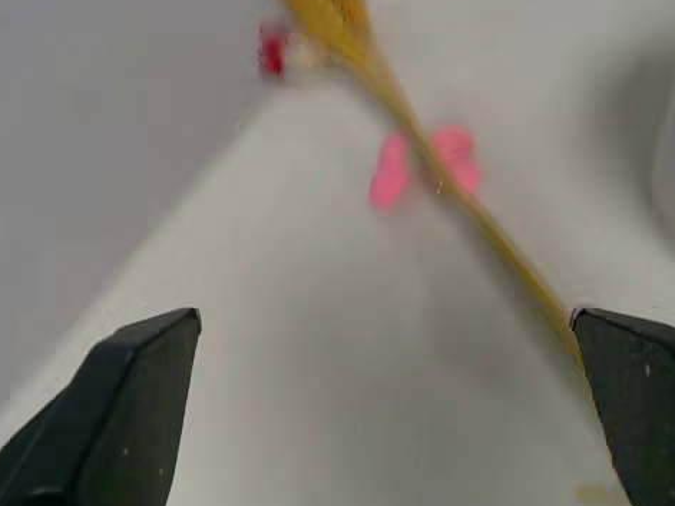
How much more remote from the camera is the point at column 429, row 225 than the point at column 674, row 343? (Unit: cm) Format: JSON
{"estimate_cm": 14.1}
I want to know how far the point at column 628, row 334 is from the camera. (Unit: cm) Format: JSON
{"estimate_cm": 8.4}
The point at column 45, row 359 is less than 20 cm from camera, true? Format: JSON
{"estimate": false}
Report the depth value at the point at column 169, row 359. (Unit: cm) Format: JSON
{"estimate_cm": 8.5}
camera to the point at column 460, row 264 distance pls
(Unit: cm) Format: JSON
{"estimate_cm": 20.6}
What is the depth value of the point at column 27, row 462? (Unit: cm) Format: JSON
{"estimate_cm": 5.8}
